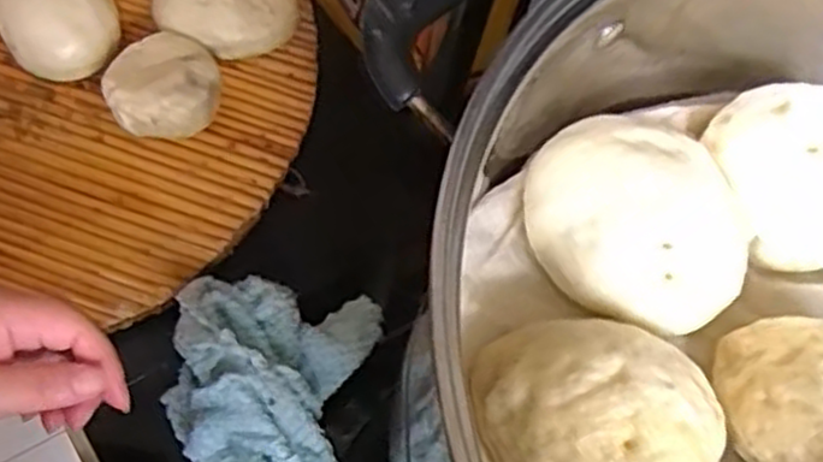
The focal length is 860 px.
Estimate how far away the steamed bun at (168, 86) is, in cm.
58.5
